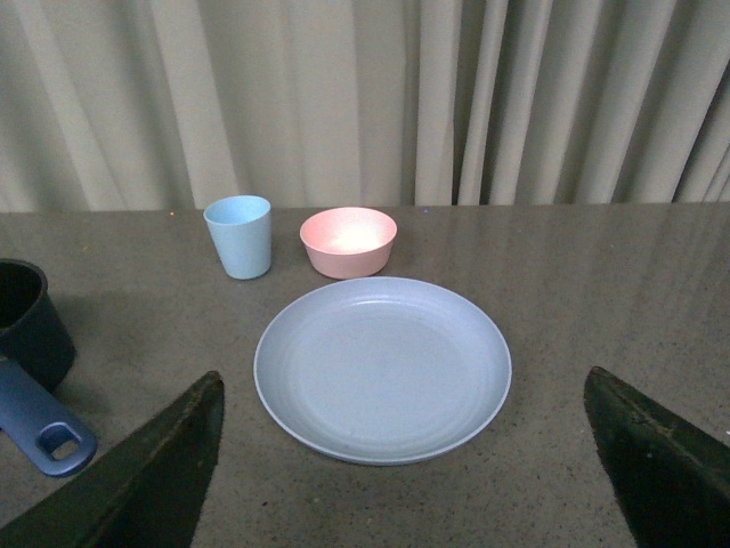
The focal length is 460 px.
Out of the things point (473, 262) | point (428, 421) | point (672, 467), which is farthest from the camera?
point (473, 262)

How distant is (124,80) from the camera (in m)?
0.625

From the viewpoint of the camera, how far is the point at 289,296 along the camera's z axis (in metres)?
0.529

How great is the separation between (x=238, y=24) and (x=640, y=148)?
61.7cm

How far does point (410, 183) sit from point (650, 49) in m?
0.363

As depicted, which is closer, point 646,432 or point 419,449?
point 646,432

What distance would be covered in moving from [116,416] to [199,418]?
364 mm

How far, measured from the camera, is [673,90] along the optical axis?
0.633 m

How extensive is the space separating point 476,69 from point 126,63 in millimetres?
480

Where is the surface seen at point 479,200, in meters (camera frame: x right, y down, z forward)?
(0.184, -0.127, 0.732)

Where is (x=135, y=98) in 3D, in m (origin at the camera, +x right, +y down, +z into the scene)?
(-0.329, -0.258, 0.644)

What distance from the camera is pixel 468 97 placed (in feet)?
2.108

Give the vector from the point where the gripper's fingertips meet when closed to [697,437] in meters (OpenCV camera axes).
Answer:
(0.047, 0.004, -0.026)

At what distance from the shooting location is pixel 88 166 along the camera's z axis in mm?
690

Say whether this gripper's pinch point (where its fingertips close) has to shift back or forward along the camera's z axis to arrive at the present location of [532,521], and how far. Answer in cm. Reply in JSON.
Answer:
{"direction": "forward", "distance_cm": 20.4}

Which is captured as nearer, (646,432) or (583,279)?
(646,432)

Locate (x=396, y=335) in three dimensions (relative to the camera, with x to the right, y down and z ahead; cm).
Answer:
(3.1, 5.6, 45.6)

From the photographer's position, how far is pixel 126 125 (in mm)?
656

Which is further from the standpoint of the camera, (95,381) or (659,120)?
(659,120)

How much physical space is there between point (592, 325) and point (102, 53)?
69.5 cm

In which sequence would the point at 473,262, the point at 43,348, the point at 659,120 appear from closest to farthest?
the point at 43,348 < the point at 473,262 < the point at 659,120

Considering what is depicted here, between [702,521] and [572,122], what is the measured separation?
2.258 ft

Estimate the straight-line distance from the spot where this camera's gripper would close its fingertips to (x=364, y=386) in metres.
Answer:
0.310

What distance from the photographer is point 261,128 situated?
685mm

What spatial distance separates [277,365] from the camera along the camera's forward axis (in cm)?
41.4

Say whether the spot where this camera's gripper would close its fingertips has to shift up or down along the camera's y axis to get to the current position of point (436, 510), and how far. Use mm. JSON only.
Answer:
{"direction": "down", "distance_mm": 138}

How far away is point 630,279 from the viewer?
549 millimetres
